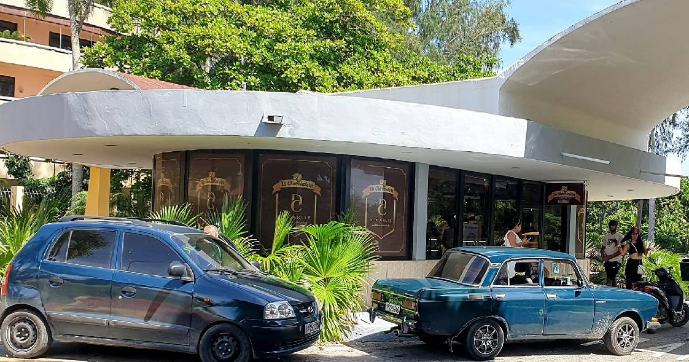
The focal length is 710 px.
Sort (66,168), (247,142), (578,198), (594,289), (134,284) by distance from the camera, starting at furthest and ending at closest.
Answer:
(66,168) > (578,198) > (247,142) > (594,289) > (134,284)

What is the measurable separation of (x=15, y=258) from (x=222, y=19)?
63.0ft

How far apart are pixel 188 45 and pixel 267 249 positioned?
14.7 meters

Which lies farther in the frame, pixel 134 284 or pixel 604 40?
pixel 604 40

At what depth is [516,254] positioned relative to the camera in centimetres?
1017

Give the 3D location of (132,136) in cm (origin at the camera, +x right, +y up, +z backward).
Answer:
(-362, 77, -1214)

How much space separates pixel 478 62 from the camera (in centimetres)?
3397

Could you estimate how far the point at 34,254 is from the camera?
8.78 m

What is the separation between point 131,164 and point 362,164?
7.98 meters

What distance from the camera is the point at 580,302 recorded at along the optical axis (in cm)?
1010

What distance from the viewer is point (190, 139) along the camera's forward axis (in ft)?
41.2

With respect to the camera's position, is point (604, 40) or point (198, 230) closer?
point (198, 230)

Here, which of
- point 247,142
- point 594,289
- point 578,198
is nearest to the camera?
point 594,289

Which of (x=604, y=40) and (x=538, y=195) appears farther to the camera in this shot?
(x=538, y=195)

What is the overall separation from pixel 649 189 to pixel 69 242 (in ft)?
55.8

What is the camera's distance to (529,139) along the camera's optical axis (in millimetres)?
13473

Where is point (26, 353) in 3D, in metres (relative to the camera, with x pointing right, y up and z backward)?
(-3.86, -2.09, -8.59)

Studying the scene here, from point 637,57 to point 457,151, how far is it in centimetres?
517

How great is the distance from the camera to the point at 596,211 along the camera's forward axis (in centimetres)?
4133

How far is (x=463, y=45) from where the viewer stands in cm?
4344

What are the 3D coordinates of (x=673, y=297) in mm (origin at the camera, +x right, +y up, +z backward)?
(6242, -2215, -13352)

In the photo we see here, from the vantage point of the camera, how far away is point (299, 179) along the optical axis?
13516 mm

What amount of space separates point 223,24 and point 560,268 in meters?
19.2
